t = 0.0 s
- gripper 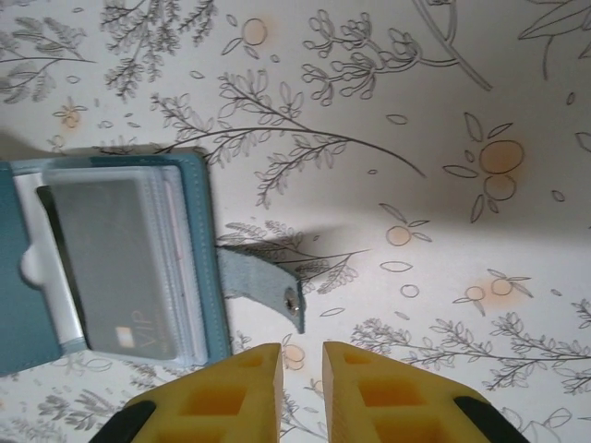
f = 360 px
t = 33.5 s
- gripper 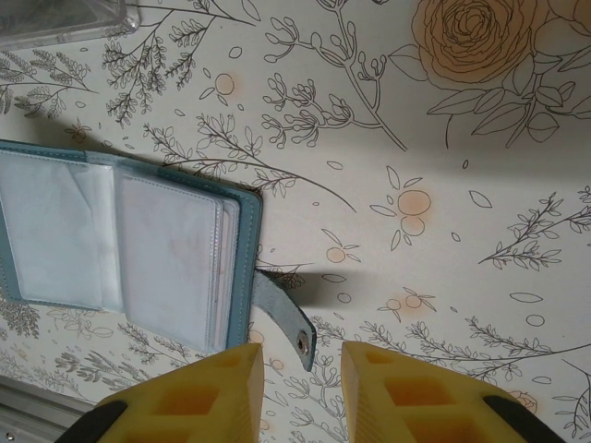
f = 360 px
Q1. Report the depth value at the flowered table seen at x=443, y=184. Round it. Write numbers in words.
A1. five inches

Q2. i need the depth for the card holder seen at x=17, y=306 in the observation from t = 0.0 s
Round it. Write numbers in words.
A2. seven inches

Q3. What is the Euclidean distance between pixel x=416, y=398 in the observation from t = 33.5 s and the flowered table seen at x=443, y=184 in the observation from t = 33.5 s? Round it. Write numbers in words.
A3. four inches

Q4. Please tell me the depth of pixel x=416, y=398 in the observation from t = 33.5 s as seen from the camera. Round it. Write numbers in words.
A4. three inches

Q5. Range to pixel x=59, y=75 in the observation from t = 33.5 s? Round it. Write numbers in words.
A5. seven inches

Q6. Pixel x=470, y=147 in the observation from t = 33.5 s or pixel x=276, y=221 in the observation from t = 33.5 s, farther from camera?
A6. pixel x=276, y=221 in the observation from t = 33.5 s

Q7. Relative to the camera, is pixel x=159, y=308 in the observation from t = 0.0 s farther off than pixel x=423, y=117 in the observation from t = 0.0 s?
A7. yes

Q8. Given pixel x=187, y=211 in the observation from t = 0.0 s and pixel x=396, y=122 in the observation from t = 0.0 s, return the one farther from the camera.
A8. pixel x=187, y=211 in the observation from t = 0.0 s

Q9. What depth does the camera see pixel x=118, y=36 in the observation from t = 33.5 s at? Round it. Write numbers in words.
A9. six inches

